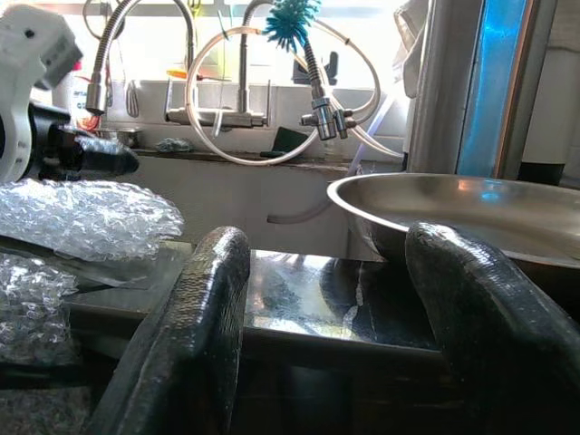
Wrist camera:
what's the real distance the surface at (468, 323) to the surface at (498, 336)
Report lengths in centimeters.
0.9 cm.
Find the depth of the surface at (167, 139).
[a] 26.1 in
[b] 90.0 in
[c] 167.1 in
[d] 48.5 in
a
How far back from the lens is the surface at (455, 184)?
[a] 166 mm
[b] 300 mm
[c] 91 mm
b
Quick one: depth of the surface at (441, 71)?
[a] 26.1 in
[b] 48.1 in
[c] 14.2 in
c
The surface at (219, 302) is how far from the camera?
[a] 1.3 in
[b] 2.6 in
b
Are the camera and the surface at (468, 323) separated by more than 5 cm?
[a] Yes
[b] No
a
